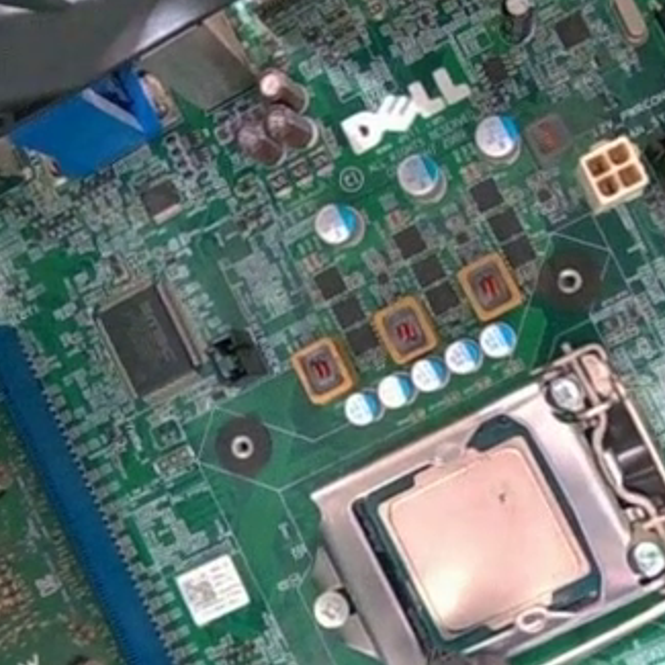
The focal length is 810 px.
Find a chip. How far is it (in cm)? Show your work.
Pixel: (142, 326)
Opposite edges: (128, 295), (170, 389)
Apparent size = sqrt((170 - 128)**2 + (389 - 295)**2) = 103 px
Physical size ~ 2.2 cm
Distance from the camera = focal length * physical size / apparent size = 810 * 2.2 / 103 = 17.3 cm
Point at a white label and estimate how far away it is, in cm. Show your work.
Pixel: (213, 592)
Opposite edges: (187, 602), (241, 577)
Apparent size = sqrt((241 - 187)**2 + (602 - 577)**2) = 60 px
Physical size ~ 1.3 cm
Distance from the camera = focal length * physical size / apparent size = 810 * 1.3 / 60 = 17.6 cm
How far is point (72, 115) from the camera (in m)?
0.148
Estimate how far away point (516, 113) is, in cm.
16.3
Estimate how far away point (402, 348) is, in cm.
15.8
